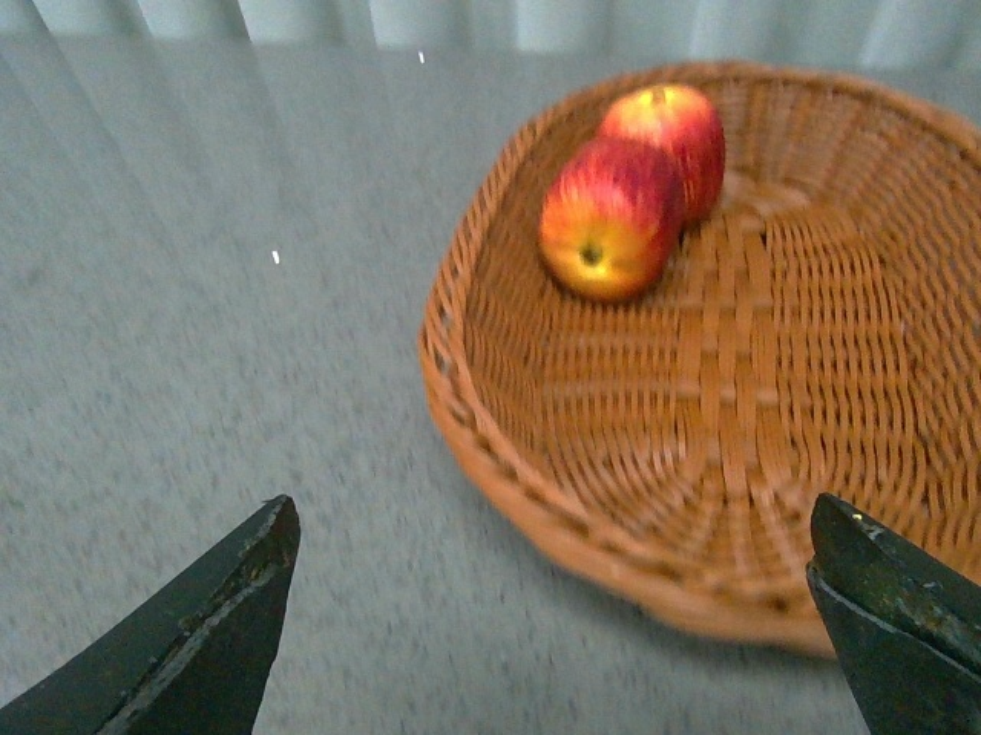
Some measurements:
The gripper is lined up with the apple at pixel (615, 199) once it moves 44 millimeters right and 6 millimeters up.
For the fingertips to be even with the apple at pixel (615, 199), the arm must advance 180 millimeters.
To center on the wicker basket at pixel (659, 437), the arm must translate right.
Moving straight along its axis, the tool tip reaches the level of the wicker basket at pixel (659, 437) after 120 millimeters.
